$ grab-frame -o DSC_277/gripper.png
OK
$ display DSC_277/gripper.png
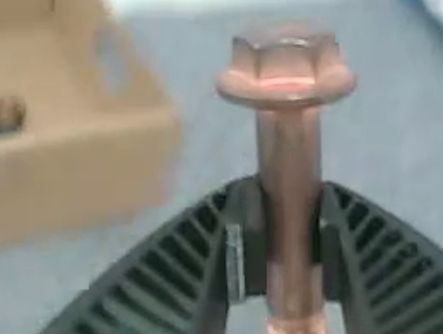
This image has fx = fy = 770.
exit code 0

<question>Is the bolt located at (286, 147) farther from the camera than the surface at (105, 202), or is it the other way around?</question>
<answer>the surface at (105, 202)</answer>
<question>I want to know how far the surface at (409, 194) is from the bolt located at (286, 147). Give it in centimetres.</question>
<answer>approx. 41.4 cm</answer>
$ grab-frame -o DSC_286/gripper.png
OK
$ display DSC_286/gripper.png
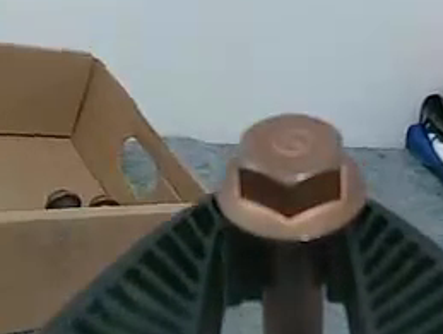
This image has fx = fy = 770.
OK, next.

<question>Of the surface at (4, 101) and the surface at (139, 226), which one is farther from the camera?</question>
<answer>the surface at (4, 101)</answer>
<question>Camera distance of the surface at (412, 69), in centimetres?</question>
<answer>approx. 71.9 cm</answer>
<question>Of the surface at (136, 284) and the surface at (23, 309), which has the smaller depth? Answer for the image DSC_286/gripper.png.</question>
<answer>the surface at (136, 284)</answer>
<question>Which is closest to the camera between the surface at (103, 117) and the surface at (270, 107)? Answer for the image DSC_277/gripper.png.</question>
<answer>the surface at (270, 107)</answer>
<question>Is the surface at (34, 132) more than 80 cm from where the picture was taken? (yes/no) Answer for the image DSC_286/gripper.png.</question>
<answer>no</answer>
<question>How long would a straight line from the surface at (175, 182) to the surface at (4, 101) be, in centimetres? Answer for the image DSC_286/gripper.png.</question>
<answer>approx. 14.9 cm</answer>
